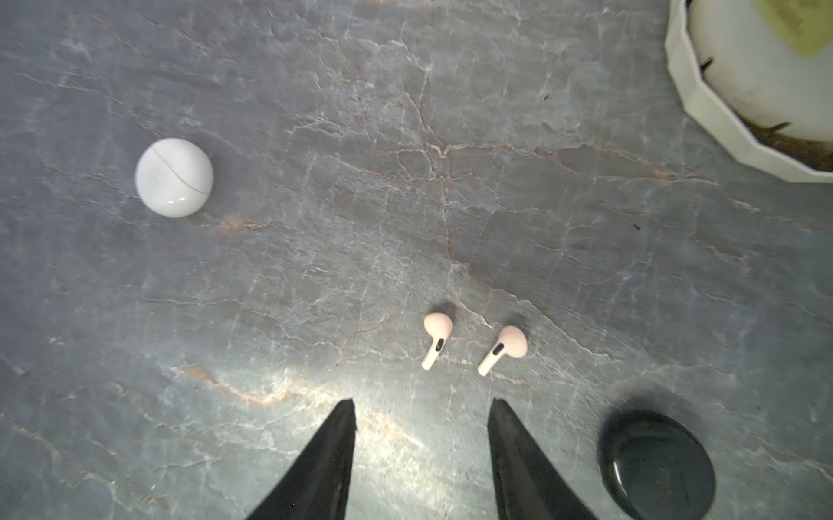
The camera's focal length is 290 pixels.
Input: Which half of the photo, left or right, would you crop off to get rid of the part of the black case near (656, 463)?
Output: right
Input: To push the closed white round case near (174, 177) off the farther of the photo's left and right edges, which side of it do I poke, left or right?
Output: left
